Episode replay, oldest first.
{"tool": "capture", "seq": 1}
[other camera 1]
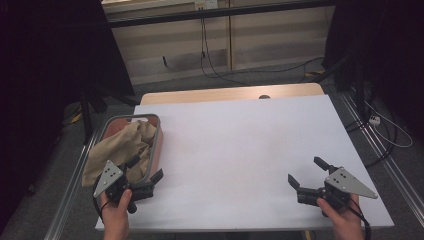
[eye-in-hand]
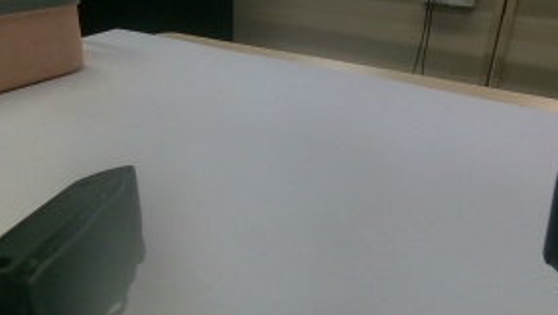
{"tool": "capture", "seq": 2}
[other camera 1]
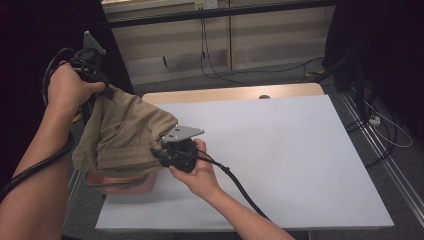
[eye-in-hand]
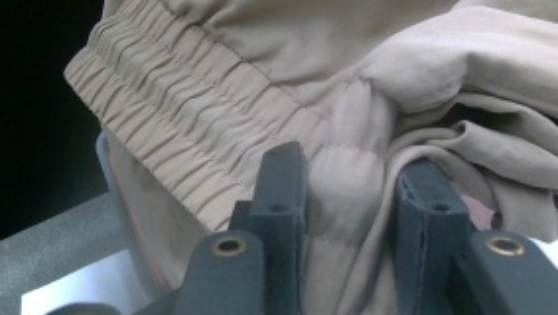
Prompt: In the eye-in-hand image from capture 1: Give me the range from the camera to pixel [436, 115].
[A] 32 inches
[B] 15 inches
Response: B

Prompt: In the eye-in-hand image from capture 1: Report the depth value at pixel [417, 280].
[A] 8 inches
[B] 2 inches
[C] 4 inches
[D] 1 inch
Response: A

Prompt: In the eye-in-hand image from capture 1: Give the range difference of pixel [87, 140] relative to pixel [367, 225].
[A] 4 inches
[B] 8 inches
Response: A

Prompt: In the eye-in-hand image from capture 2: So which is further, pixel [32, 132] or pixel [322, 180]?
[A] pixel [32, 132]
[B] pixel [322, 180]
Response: A

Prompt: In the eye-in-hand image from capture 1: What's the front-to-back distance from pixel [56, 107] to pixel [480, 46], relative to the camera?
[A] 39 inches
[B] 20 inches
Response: A

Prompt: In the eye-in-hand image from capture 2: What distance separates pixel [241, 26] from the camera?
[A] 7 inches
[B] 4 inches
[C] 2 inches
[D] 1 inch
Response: A

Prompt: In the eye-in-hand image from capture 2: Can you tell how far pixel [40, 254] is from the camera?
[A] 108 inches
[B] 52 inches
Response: B

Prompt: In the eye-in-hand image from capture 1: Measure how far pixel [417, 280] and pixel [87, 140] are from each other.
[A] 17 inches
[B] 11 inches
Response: B

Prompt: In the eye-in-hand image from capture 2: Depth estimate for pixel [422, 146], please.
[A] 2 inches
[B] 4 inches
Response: B

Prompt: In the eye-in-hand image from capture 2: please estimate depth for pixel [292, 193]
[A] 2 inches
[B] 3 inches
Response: B

